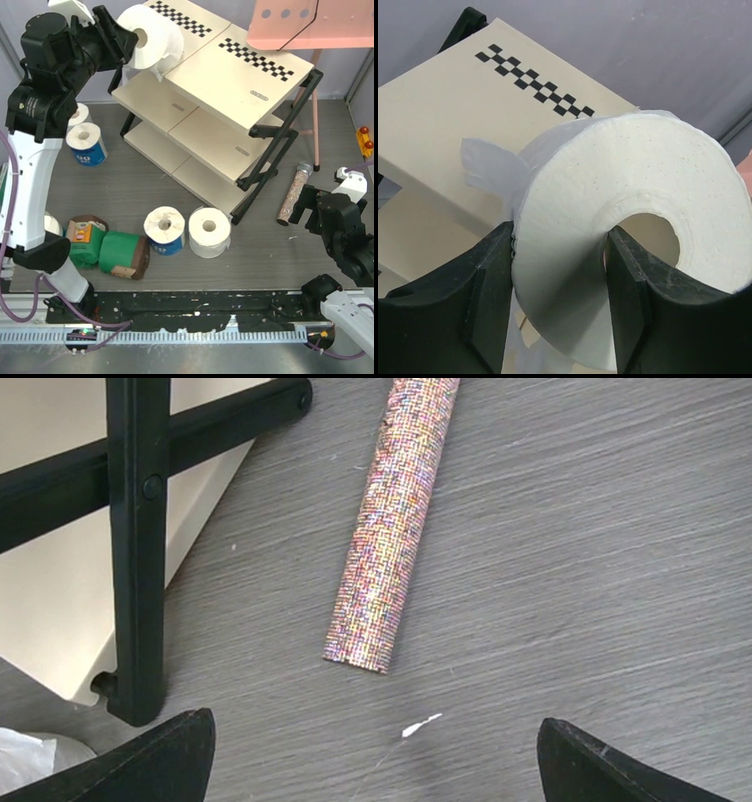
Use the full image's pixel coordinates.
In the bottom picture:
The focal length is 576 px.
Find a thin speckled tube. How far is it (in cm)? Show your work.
Position in the image: (393, 518)
Endpoints: (364, 491), (428, 509)
Apparent span = sqrt((428 - 364)**2 + (509 - 491)**2) = 66 px
True span ~ 3.8 cm
Distance = focal length * true span / apparent span = 576 * 3.8 / 66 = 33.2 cm
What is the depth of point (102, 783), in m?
0.095
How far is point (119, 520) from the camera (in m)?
0.255
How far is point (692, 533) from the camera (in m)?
0.333
